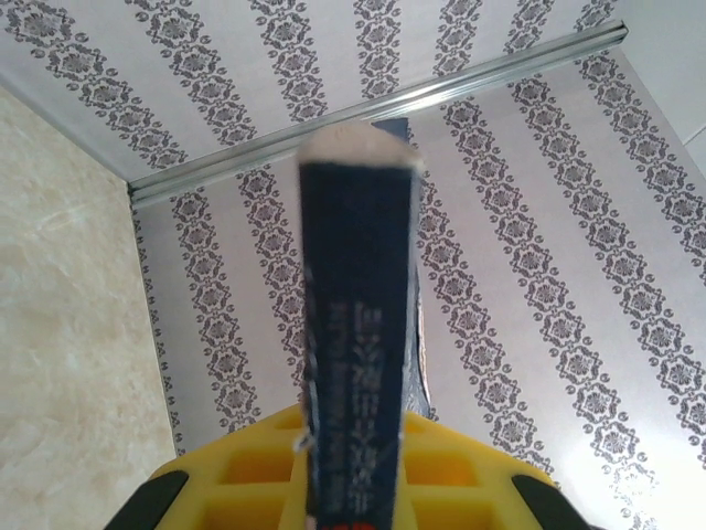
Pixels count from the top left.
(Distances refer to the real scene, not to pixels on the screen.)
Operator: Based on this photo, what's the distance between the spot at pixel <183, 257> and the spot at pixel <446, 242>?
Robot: 0.467 metres.
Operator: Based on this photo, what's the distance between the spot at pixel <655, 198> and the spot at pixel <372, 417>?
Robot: 0.859 metres.
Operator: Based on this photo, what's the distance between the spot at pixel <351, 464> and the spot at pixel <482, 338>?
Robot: 0.681 metres.
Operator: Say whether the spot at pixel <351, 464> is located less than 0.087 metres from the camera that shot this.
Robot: Yes.
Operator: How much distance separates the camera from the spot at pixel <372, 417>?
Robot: 0.053 metres.
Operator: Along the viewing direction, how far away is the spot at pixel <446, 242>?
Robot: 0.740 metres.
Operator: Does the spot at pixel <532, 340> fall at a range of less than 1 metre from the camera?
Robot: Yes.
